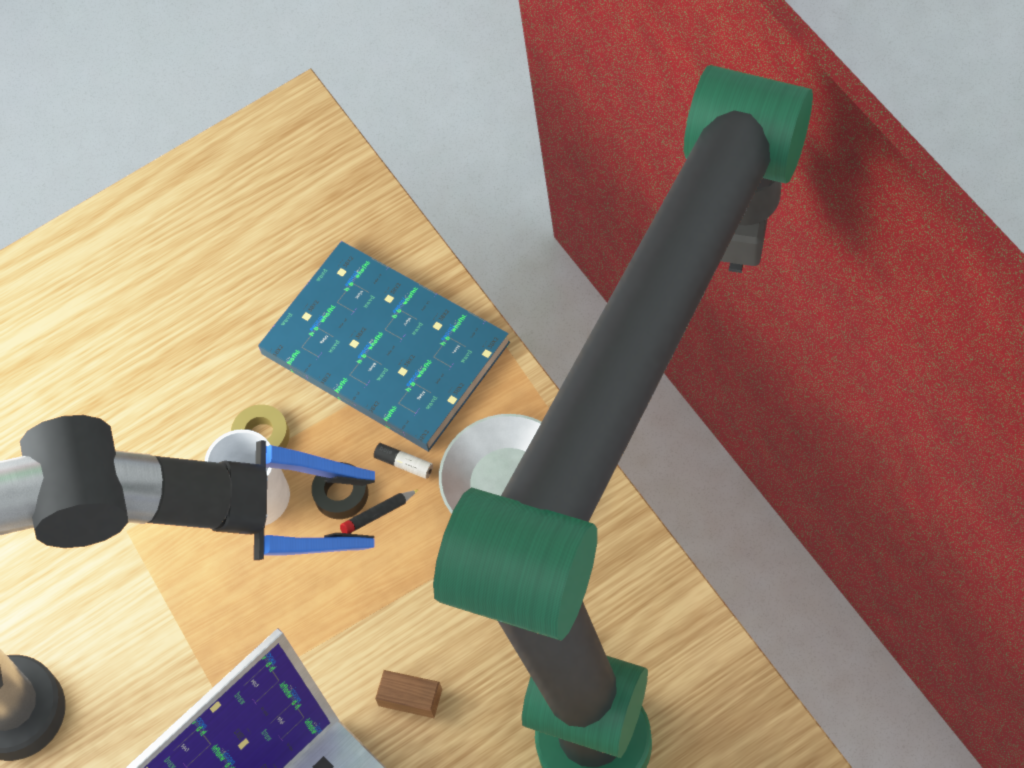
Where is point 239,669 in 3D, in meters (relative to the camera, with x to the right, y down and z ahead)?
(-0.258, 0.270, 1.973)

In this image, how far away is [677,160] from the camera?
8.232 feet

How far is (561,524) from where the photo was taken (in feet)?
4.983

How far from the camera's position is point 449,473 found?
2.265 meters

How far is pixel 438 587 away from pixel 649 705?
2.200ft

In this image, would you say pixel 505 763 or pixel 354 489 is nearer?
pixel 505 763

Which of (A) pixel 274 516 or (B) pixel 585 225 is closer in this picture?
(A) pixel 274 516

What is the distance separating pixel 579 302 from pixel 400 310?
857 mm

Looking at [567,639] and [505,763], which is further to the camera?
[505,763]

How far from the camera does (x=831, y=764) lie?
6.876ft

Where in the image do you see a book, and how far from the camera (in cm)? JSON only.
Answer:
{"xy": [384, 345], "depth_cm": 234.1}

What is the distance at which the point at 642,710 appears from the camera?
2106 mm

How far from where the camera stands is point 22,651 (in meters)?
2.237

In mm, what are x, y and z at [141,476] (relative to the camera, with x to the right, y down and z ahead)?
(-326, 82, 1839)

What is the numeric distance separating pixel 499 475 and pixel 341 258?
33.0 centimetres

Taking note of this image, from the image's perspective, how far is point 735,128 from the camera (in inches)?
73.50

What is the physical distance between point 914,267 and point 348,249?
68.3cm

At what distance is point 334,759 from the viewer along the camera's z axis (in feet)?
7.006
